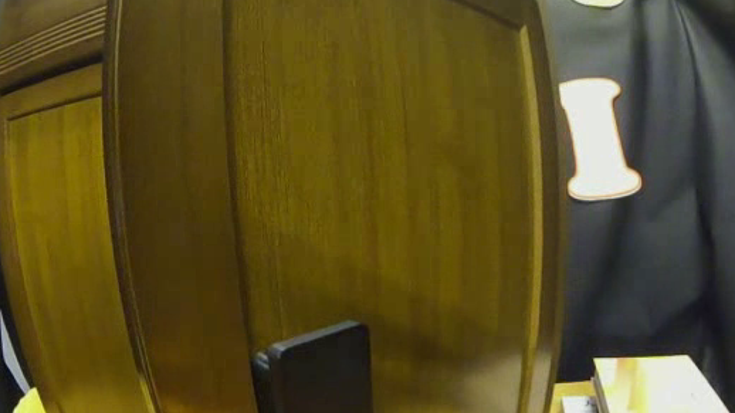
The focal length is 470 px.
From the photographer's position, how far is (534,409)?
317 mm

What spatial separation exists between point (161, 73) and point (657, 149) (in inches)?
43.18

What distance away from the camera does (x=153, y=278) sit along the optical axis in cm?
11.8

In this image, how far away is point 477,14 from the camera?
0.816 feet

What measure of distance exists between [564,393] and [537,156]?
0.67m

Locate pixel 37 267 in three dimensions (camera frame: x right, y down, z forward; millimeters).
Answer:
(-347, 65, 385)

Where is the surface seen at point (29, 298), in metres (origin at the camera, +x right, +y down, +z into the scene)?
(-0.375, 0.108, 0.393)

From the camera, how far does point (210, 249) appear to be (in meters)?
0.13

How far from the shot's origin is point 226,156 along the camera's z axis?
0.14 meters

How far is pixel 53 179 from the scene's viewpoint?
37.0 cm

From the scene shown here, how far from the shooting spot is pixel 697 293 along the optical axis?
0.84m

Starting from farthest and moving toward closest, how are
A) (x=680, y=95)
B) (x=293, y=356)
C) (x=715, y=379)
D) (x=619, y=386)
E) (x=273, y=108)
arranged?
(x=680, y=95) > (x=715, y=379) > (x=619, y=386) > (x=273, y=108) > (x=293, y=356)

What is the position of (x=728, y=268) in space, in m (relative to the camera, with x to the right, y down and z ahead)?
(0.764, 0.125, 0.729)

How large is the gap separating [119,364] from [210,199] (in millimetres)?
361

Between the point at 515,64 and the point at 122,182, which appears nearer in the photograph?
the point at 122,182

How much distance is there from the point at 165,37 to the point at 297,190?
75 mm

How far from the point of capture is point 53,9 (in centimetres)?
35.5

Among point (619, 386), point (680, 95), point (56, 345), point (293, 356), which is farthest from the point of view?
point (680, 95)

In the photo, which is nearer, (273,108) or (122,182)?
(122,182)

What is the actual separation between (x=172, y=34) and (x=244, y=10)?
0.03 metres

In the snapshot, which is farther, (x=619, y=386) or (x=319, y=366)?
(x=619, y=386)

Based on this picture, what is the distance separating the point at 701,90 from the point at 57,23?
46.94 inches

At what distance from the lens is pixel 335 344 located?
121 millimetres
